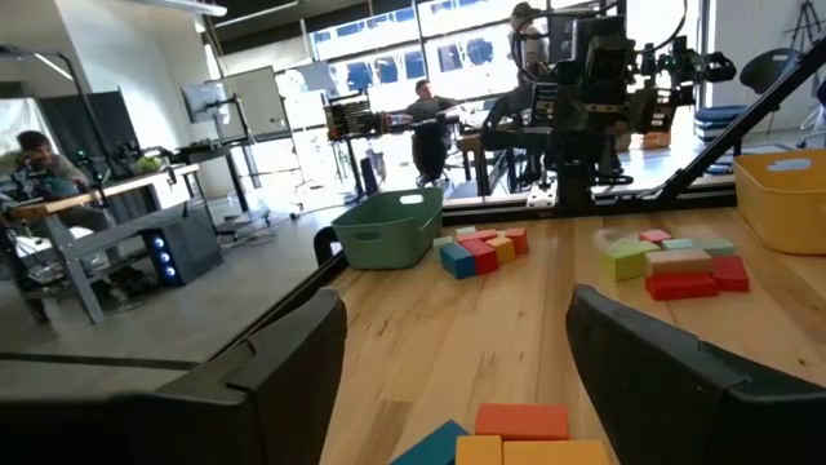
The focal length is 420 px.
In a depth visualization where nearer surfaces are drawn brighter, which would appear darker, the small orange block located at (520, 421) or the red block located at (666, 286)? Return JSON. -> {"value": "the red block"}
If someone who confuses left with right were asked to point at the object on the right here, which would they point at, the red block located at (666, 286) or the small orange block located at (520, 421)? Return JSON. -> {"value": "the small orange block"}
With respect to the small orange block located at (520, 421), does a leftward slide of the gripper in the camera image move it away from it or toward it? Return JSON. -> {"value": "away from it"}
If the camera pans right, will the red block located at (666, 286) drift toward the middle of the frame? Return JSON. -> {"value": "yes"}
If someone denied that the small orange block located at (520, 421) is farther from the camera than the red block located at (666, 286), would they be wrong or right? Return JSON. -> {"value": "right"}
